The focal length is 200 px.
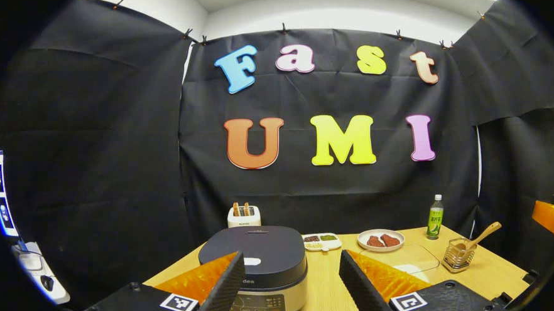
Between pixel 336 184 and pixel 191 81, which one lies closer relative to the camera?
pixel 336 184

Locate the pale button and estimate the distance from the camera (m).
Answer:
[252,261], 0.286 m

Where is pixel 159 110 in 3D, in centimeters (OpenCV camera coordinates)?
(-63.6, -28.1, 91.7)

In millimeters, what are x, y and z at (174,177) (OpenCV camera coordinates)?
(-558, 123, 982)

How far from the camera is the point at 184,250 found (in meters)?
0.932

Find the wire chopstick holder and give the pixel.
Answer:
(457,255)

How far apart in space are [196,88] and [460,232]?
1.948m

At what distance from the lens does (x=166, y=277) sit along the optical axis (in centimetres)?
42.4

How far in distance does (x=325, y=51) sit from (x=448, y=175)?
1.111 m

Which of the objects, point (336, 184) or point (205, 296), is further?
point (336, 184)

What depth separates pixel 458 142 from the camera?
2.716 ft

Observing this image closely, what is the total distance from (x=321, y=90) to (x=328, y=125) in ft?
0.758

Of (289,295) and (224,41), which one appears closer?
(289,295)

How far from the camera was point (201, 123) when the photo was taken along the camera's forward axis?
3.501 ft

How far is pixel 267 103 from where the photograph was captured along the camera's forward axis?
3.499ft

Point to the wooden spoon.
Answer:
(483, 234)

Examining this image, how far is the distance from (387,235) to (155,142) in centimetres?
120.6

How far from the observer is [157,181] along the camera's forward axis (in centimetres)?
88.5

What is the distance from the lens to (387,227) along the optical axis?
91.2 centimetres

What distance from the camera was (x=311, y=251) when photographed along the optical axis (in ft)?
2.183
